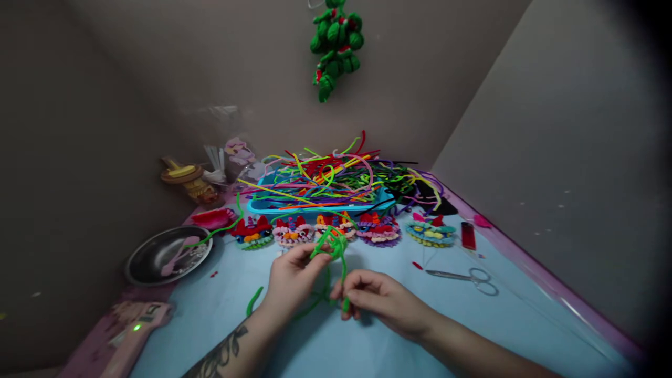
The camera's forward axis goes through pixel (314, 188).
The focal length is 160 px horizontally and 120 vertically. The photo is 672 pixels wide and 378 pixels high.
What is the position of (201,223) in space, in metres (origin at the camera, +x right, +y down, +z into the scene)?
(-0.264, 0.108, 0.386)

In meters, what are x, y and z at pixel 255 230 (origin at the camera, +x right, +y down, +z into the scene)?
(-0.132, 0.124, 0.370)

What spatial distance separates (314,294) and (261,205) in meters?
0.274

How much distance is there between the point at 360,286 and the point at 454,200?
424 millimetres

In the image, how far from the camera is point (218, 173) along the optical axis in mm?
520

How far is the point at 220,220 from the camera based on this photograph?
15.59 inches

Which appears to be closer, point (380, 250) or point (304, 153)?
point (380, 250)

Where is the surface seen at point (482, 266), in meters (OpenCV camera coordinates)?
(0.319, 0.196, 0.315)

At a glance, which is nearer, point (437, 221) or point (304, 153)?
point (437, 221)

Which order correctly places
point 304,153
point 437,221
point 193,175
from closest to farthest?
point 437,221, point 193,175, point 304,153

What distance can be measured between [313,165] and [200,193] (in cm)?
32.6

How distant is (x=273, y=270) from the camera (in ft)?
0.740

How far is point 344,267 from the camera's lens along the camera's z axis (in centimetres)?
23.7

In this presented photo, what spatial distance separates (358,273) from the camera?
22.9cm

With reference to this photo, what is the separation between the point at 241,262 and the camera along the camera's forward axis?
1.153 feet

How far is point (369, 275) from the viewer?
22.7 centimetres

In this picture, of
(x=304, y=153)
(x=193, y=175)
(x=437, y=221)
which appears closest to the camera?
(x=437, y=221)

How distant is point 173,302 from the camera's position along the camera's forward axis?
29.5cm

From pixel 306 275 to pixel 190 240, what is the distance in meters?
0.330

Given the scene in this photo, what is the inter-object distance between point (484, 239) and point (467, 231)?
0.108ft

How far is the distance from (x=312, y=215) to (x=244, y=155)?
321mm

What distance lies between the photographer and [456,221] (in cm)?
40.0
